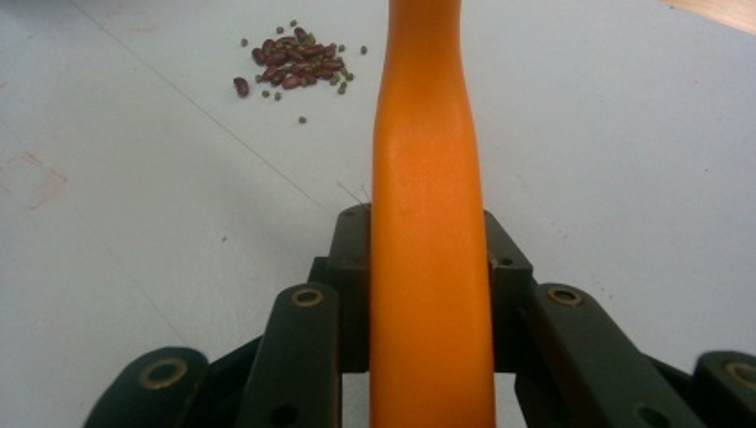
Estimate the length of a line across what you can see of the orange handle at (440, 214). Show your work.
Real size ≈ 2.3 cm
Opposite edges: (371, 214), (482, 214)
Apparent size = 482 − 371 = 111 px
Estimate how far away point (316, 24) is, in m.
0.292
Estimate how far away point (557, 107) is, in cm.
24.4
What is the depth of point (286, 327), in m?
0.064
